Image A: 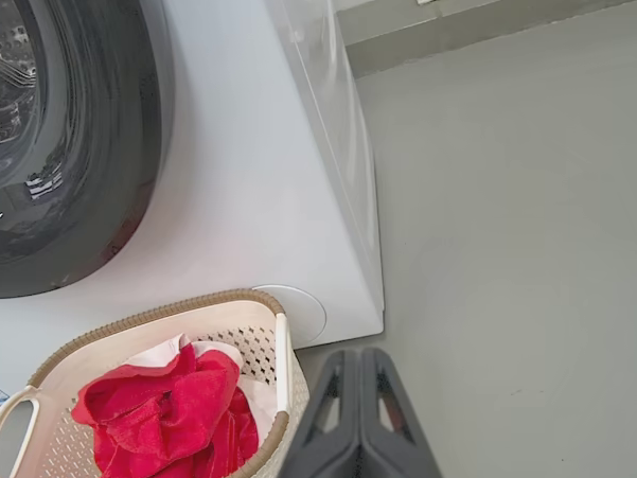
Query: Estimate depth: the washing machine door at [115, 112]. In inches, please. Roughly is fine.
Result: The washing machine door at [115, 112] appears at a camera distance of 16 in.
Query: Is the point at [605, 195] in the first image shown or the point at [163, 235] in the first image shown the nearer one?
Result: Measured from the camera, the closer of the point at [605, 195] in the first image shown and the point at [163, 235] in the first image shown is the point at [163, 235] in the first image shown.
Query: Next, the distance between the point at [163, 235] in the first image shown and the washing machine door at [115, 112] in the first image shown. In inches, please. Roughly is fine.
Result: The estimated distance from the washing machine door at [115, 112] in the first image shown to the point at [163, 235] in the first image shown is 6 in.
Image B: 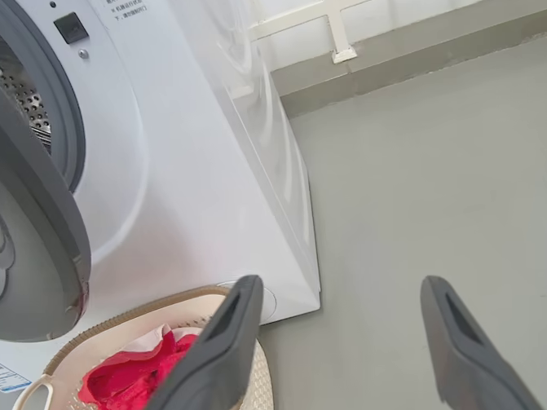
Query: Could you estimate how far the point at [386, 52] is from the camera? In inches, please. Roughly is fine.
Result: The point at [386, 52] has a depth from the camera of 47 in.
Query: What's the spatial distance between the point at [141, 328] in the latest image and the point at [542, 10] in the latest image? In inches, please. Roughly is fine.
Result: A straight line from the point at [141, 328] in the latest image to the point at [542, 10] in the latest image would be 49 in long.
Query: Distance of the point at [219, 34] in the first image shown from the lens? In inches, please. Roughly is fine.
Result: The depth at the point at [219, 34] in the first image shown is 16 in.
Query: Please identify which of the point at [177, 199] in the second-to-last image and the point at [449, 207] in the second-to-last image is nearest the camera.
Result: In the depth comparison of the point at [177, 199] in the second-to-last image and the point at [449, 207] in the second-to-last image, the closer one is the point at [177, 199] in the second-to-last image.
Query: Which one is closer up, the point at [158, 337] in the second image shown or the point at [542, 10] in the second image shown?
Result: Looking at the point at [158, 337] in the second image shown and the point at [542, 10] in the second image shown, the camera sits closer to the point at [158, 337] in the second image shown.
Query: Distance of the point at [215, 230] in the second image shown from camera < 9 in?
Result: no
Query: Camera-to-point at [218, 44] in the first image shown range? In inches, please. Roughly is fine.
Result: The point at [218, 44] in the first image shown sits 16 in from the camera.
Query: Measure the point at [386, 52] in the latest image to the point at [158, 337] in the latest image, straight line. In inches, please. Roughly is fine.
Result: Straight-line distance, the point at [386, 52] in the latest image to the point at [158, 337] in the latest image: 40 in.
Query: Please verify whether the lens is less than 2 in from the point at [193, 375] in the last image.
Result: no
